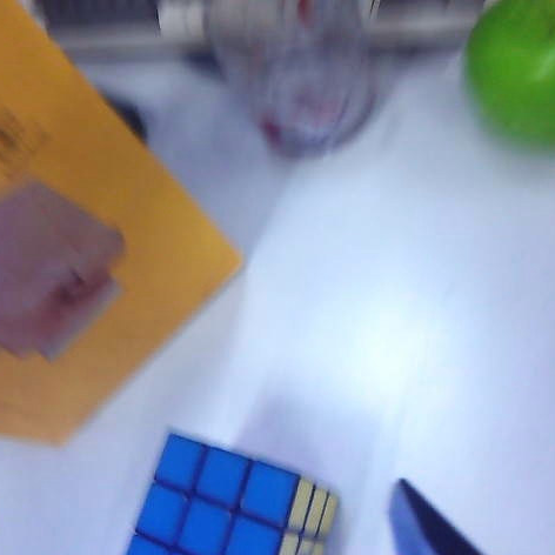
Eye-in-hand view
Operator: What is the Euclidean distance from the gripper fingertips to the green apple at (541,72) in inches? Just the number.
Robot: 8.9
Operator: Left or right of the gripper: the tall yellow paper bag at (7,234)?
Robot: left
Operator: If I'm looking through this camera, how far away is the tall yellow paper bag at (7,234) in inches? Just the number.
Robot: 7.9
